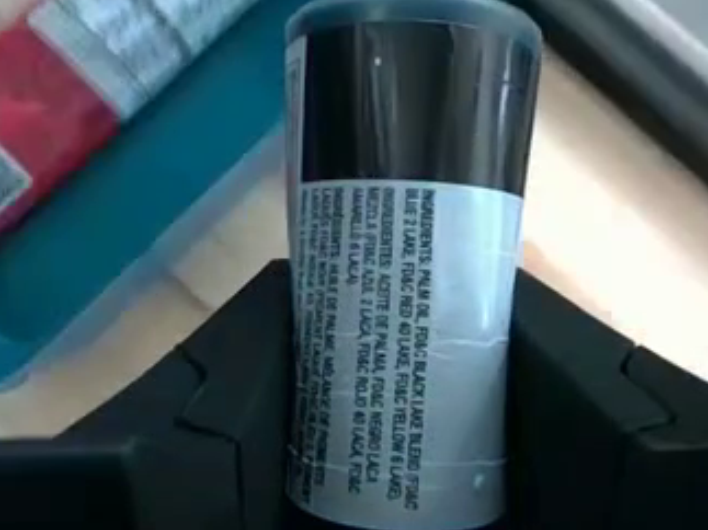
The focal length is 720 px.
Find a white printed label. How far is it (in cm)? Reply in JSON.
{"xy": [410, 259], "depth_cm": 7.7}
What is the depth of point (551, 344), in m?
0.07
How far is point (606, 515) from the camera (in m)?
0.06
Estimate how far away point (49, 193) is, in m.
0.18
